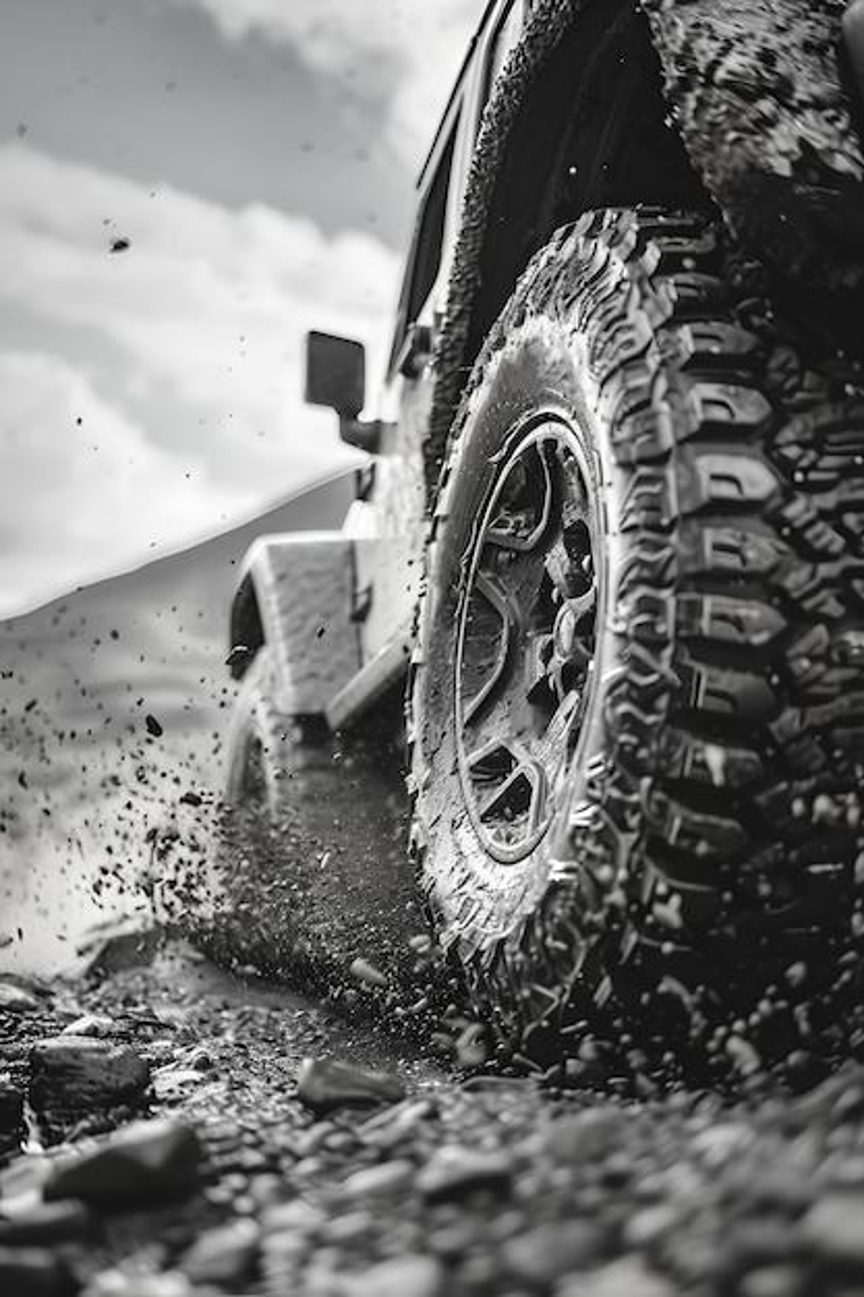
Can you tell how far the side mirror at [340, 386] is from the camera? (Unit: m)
3.36 m
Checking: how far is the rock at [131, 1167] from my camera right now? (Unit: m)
1.70 m
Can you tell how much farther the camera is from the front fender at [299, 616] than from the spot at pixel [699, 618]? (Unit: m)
1.66 m
